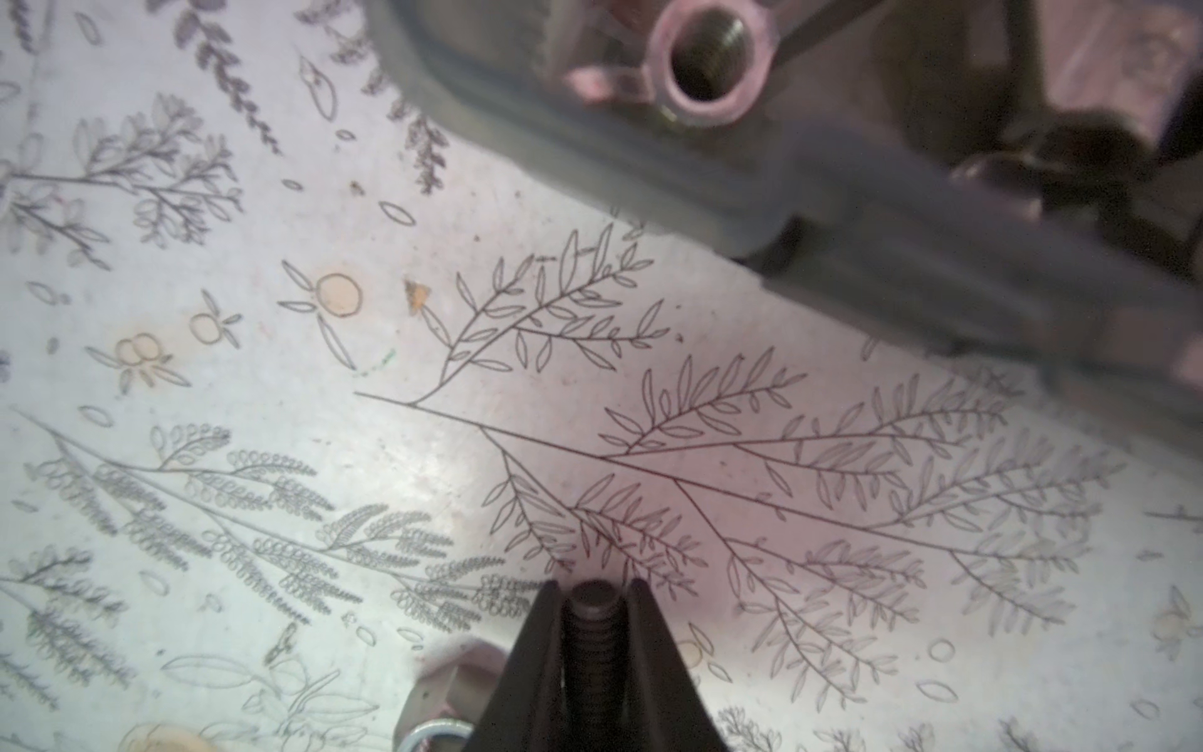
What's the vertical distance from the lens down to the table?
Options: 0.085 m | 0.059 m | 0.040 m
0.085 m
